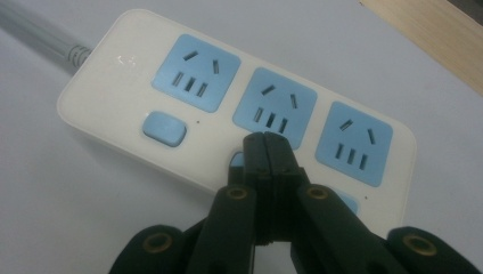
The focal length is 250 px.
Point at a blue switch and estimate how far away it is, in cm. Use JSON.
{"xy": [163, 127], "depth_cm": 11.0}
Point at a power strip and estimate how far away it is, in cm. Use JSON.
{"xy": [168, 95], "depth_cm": 11.6}
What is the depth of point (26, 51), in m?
0.14
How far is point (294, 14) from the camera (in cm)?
17.7
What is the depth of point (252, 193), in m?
0.07
